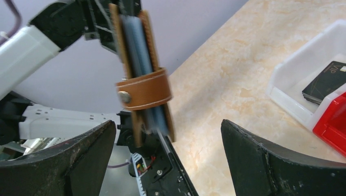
Q: I need the approach-axis distance from the fingertips to the black card at [326, 83]. Tell me briefly.
A: Approx. 15.0 centimetres.
Q: Gripper needs to go left or right to reach the black card at [326, 83]? Tell me briefly.
A: Right.
